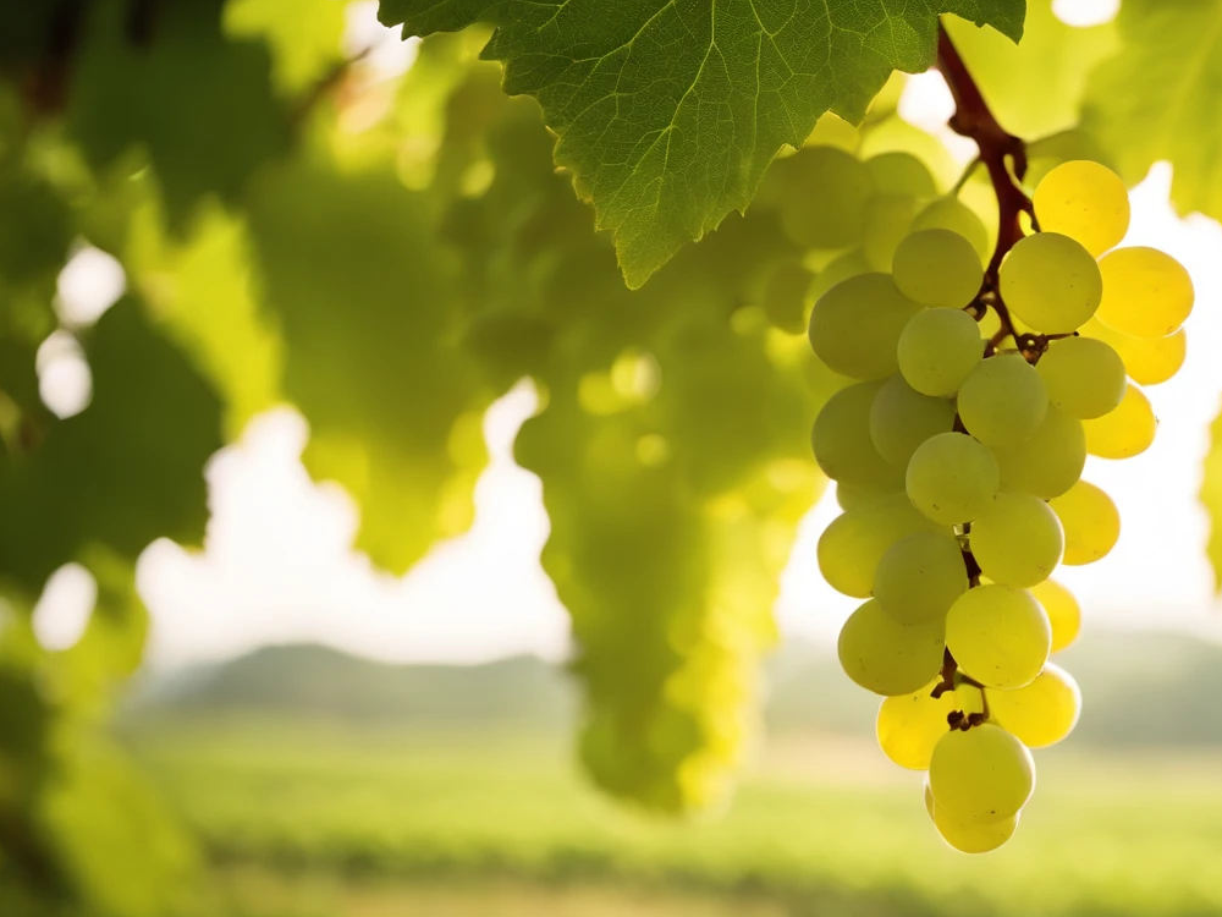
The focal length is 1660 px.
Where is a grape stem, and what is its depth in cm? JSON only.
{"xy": [1001, 182], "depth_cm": 29.8}
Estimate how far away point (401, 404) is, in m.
0.548
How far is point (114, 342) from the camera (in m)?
0.577
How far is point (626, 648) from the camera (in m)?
0.478
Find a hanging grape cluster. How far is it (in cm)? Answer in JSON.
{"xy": [980, 459], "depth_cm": 28.2}
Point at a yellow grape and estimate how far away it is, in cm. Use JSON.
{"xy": [868, 541], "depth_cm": 29.6}
